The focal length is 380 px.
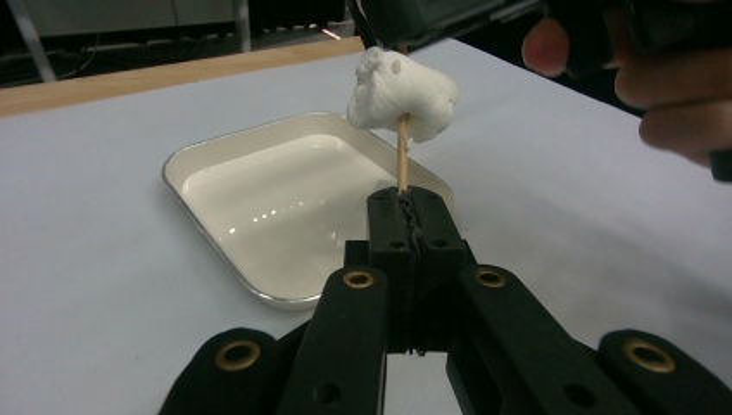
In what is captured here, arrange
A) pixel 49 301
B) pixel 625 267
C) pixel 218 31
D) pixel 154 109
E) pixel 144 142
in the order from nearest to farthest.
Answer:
1. pixel 49 301
2. pixel 625 267
3. pixel 144 142
4. pixel 154 109
5. pixel 218 31

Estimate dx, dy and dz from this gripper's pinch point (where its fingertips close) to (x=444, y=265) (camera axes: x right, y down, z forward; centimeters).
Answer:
(0.7, 0.4, -3.6)

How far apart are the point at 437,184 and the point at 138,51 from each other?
2.06 metres

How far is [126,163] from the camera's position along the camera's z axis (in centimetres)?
26.1

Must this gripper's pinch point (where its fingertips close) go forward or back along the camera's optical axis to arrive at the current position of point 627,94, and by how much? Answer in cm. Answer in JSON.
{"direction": "forward", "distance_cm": 1.9}

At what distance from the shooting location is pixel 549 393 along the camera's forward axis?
0.05 metres

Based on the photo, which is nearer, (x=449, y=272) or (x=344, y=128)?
(x=449, y=272)

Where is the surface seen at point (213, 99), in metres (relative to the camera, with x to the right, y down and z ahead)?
(-0.140, -0.099, 0.342)

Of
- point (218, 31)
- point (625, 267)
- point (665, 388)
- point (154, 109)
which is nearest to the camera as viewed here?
point (665, 388)

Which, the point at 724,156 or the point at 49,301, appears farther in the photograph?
the point at 49,301

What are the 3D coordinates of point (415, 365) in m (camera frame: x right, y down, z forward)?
(0.024, 0.076, 0.179)

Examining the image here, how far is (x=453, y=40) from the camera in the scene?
57.4 centimetres

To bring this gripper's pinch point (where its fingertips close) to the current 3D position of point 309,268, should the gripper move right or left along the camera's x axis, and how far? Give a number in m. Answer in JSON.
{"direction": "left", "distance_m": 0.041}

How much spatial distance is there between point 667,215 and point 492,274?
318 millimetres

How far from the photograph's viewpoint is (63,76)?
4.896ft

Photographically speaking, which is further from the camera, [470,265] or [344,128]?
[344,128]

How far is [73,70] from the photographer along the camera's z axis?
1546mm

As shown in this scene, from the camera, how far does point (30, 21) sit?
1.23m

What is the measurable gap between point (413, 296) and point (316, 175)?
20.7 cm

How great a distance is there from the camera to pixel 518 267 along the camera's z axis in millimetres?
237

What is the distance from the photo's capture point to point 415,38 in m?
0.10

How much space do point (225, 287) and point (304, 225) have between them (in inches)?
2.43

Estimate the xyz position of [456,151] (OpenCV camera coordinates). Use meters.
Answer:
(0.080, -0.050, 0.333)

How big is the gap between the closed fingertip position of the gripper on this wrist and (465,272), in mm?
40

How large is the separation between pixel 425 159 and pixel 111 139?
0.24 metres

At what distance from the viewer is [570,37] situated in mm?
134

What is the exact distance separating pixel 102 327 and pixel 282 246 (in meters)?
0.09
